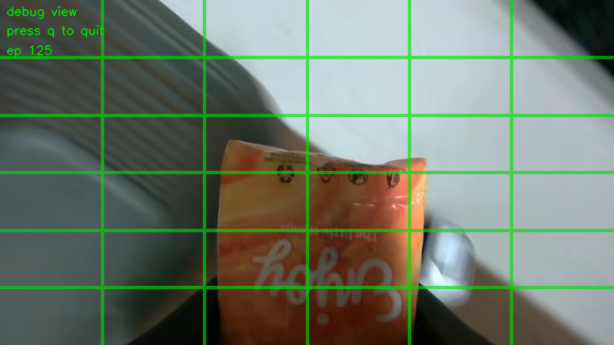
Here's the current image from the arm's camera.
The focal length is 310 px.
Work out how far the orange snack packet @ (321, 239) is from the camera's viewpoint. Roughly 6.6 cm from the viewpoint.
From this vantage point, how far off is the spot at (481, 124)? Roughly 46.0 cm from the viewpoint.
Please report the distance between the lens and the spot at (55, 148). 37.4 cm or so.
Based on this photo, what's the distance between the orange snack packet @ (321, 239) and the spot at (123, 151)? Looks like 44.3 cm.
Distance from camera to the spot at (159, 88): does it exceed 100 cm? nope
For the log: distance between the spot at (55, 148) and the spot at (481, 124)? About 57.2 cm.
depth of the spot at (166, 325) The spot at (166, 325) sits about 6.2 cm away.
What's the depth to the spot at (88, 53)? 44.8 cm from the camera.
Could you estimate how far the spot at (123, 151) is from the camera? Looks like 42.5 cm.
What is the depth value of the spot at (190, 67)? It's 54.0 cm away.
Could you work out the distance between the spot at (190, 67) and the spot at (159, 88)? Roughly 7.0 cm.
